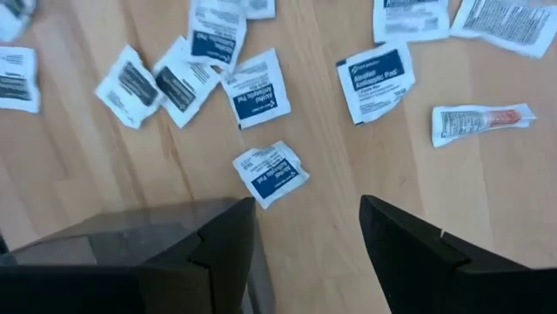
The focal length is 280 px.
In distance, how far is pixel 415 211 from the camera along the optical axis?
221 millimetres

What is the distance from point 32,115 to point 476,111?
1.224 feet

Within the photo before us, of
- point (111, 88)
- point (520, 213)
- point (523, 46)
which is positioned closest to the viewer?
point (523, 46)

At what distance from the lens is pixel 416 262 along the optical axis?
0.069 m

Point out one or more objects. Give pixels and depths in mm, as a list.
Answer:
- narrow wrapped strip (483, 121): 197 mm

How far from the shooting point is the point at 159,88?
229 mm

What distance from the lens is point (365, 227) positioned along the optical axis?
0.330 ft

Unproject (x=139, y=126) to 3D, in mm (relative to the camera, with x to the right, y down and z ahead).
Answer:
(-120, -28, 243)

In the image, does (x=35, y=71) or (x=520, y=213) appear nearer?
(x=520, y=213)

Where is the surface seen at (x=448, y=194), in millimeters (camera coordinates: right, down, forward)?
(130, 27, 214)

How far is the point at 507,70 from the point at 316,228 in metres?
0.178

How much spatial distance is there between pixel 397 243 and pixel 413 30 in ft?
0.555

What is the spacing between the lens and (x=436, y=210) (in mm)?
218

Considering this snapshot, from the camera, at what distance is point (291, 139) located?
0.224 metres

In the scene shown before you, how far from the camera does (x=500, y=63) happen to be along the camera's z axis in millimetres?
188

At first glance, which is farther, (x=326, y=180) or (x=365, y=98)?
(x=326, y=180)

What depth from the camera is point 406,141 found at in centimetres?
21.0

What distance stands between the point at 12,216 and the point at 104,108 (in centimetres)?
16.9
